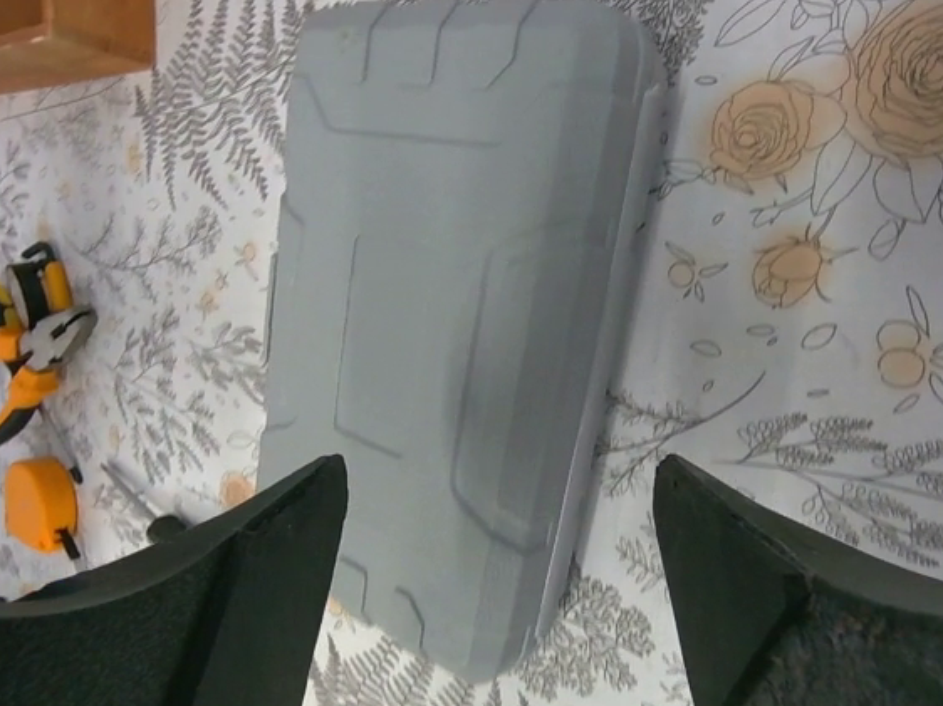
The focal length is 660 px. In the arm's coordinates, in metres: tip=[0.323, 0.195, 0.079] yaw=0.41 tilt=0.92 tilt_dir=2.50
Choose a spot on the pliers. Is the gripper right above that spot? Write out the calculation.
Pliers: at (34, 356)
Going straight down, the gripper lands at: (627, 425)
Gap right in the picture ≈ -0.371 m
Gap up in the picture ≈ 0.014 m
Picture right, in the arm's axes = (cos(yaw), sin(yaw)) = (cos(0.41), sin(0.41)) = (0.917, 0.399)
Picture up, in the arm's axes = (-sin(yaw), cos(yaw)) = (-0.399, 0.917)
Move = gap right × picture right + gap up × picture up = -0.371 × (0.917, 0.399) + 0.014 × (-0.399, 0.917) = (-0.346, -0.135) m
Goal = tip + move = (0.323, 0.195) + (-0.346, -0.135) = (-0.023, 0.060) m
Length of the move = √((-0.346)² + (-0.135)²) = 0.371 m
Lined up (within 0.02 m)? 0.371 ≥ 0.02, so no
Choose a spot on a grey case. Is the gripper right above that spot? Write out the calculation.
Grey case: at (474, 143)
Going straight down, the gripper lands at: (627, 425)
Gap right in the picture ≈ -0.025 m
Gap up in the picture ≈ 0.082 m
Picture right, in the arm's axes = (cos(yaw), sin(yaw)) = (cos(0.41), sin(0.41)) = (0.917, 0.399)
Picture up, in the arm's axes = (-sin(yaw), cos(yaw)) = (-0.399, 0.917)
Move = gap right × picture right + gap up × picture up = -0.025 × (0.917, 0.399) + 0.082 × (-0.399, 0.917) = (-0.056, 0.065) m
Goal = tip + move = (0.323, 0.195) + (-0.056, 0.065) = (0.267, 0.260) m
Length of the move = √((-0.056)² + 0.065²) = 0.086 m
Lined up (within 0.02 m)? 0.086 ≥ 0.02, so no
